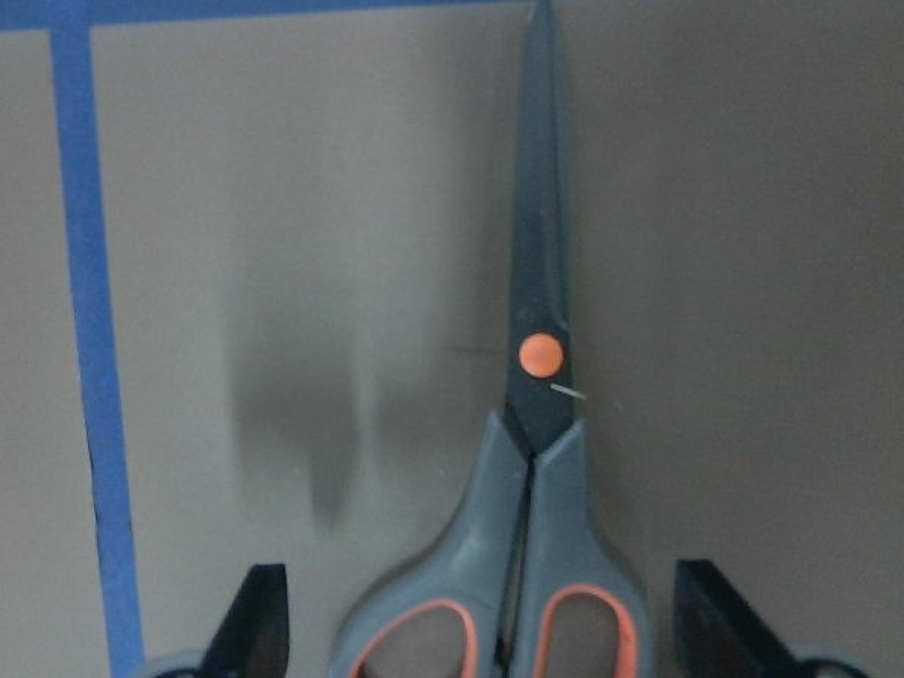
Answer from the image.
To drag a selection box from the center of the handle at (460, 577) to the center of the orange pivot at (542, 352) in top-origin pixel coordinates, would the y displacement be positive or negative? Answer: Negative.
If y increases upward from the bottom of the image, is the y of the blade minus the y of the handle negative or positive? Answer: Positive.
